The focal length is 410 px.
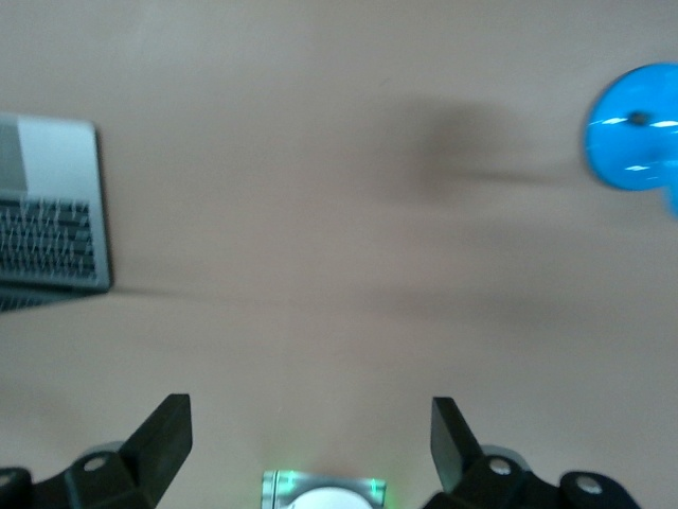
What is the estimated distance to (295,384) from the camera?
58.4 cm

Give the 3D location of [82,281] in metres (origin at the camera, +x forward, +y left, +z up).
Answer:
(0.525, 0.335, -0.033)

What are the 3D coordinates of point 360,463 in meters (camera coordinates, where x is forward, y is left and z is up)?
(0.631, -0.029, -0.321)

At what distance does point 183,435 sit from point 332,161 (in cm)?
38.5

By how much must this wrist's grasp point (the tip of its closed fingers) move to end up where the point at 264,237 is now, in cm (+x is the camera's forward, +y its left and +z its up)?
(35.0, 8.6, 8.4)

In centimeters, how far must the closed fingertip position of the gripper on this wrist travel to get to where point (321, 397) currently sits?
45.0

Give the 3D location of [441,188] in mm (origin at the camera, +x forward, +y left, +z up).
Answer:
(494, -120, 82)

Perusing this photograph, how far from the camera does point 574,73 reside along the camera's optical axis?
1.485 feet

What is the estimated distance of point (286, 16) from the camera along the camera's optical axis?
435 millimetres

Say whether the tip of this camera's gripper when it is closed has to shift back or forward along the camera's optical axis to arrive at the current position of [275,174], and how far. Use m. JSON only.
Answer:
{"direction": "forward", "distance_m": 0.325}

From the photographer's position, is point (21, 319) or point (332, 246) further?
point (21, 319)

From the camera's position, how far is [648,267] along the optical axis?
1.723 feet

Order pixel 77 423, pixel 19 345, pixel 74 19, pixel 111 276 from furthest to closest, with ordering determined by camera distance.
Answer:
1. pixel 77 423
2. pixel 19 345
3. pixel 111 276
4. pixel 74 19

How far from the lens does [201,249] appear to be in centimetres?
51.9

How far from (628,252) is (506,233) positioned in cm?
16.2

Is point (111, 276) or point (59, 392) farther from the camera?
point (59, 392)

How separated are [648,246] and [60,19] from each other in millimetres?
738

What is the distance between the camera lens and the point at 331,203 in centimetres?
50.0

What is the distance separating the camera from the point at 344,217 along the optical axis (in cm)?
50.6

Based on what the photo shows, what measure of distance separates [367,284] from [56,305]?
0.416m

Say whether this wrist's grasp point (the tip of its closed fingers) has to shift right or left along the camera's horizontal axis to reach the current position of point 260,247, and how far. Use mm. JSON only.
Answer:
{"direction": "left", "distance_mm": 92}

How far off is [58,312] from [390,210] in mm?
463

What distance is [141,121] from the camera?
0.470m

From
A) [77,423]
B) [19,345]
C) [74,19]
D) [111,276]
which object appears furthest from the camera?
[77,423]

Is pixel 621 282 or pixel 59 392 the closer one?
pixel 621 282

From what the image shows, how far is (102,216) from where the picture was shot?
498mm

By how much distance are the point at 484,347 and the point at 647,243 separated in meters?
0.243
